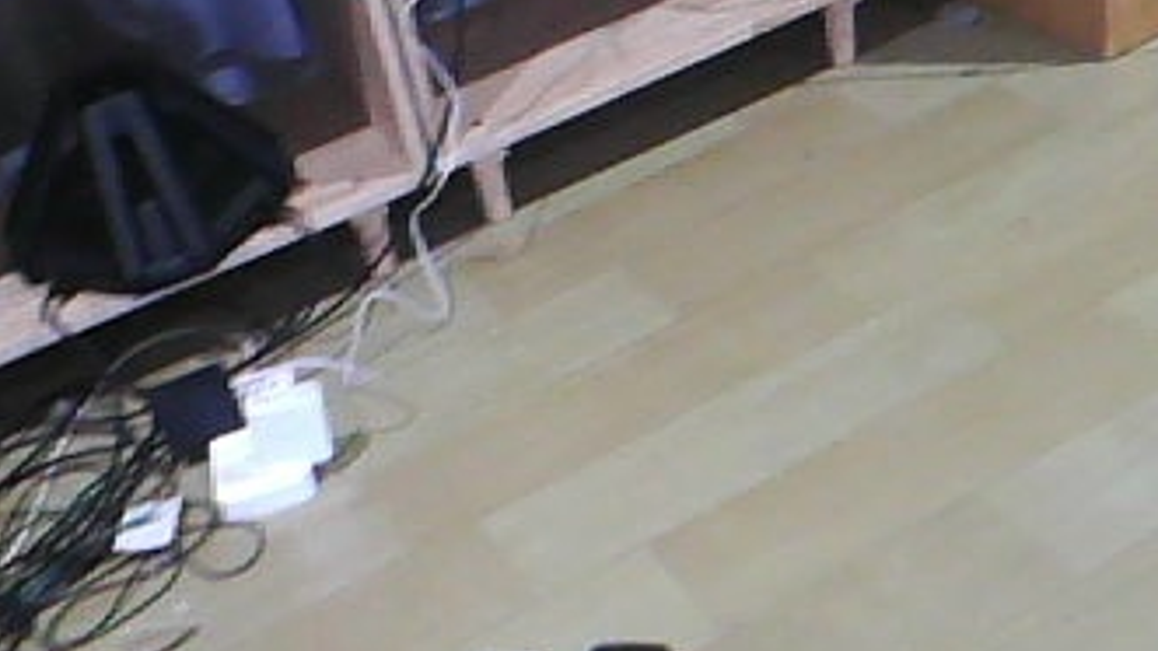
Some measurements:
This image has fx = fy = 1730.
I'd like to know the width of the black bag located at column 145, row 176. Reply in plain English. Answer: Best guess: 0.8 feet.
